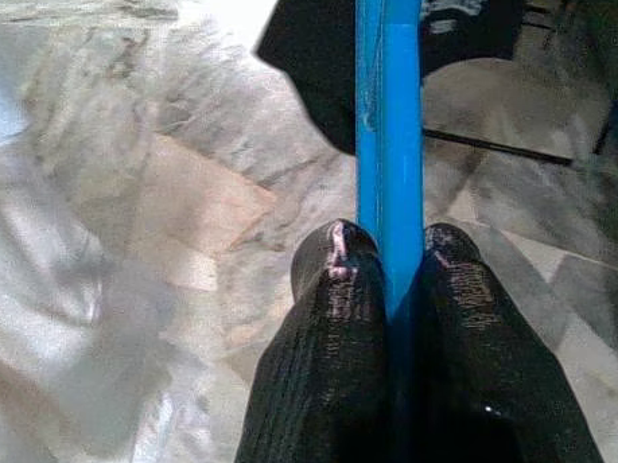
I'm trying to tell which is farther from the camera, the point at x=434, y=276 or the point at x=37, y=69.
The point at x=37, y=69
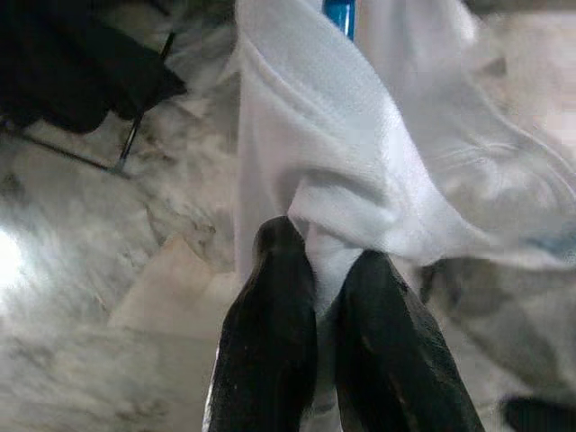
I'm trying to tell which is farther from the camera, the point at x=342, y=302 or the point at x=77, y=238.
The point at x=77, y=238
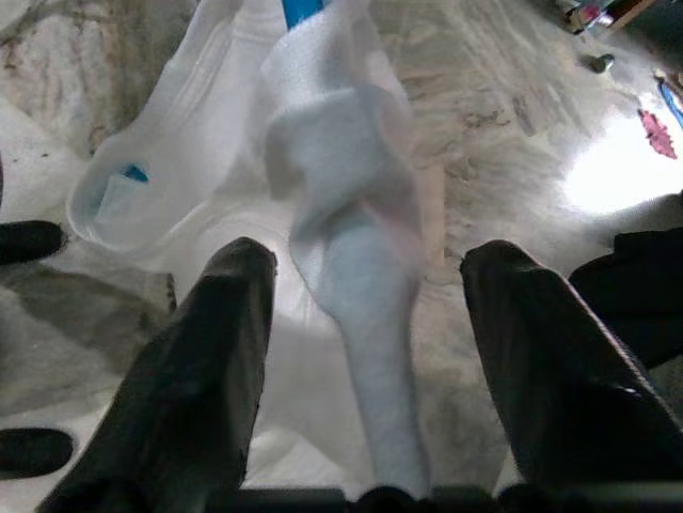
I'm trying to tell which is farther from the camera, the point at x=476, y=490 or the point at x=56, y=120.
The point at x=56, y=120
